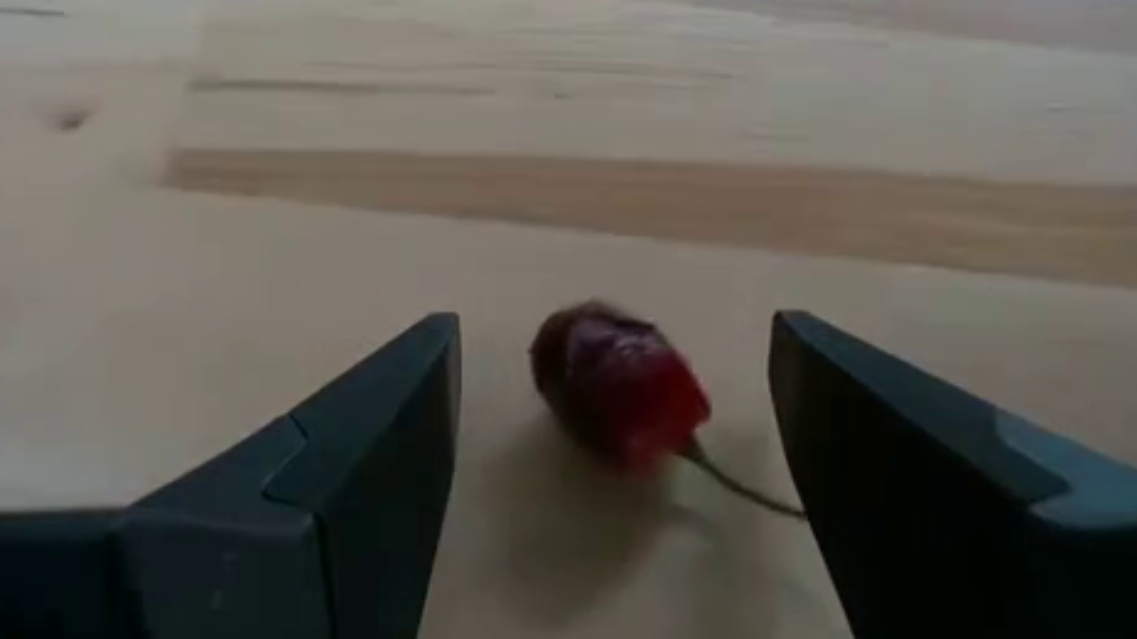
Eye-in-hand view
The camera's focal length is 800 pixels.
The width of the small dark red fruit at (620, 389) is 1.7 cm.
